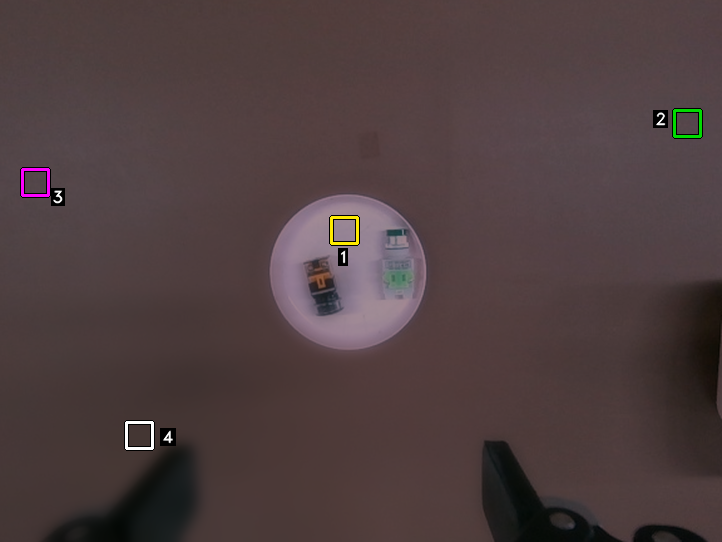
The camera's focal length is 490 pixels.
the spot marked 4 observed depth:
61.8 cm
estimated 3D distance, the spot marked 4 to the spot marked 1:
36.7 cm
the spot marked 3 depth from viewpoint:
58.3 cm
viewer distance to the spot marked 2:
56.5 cm
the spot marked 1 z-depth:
58.4 cm
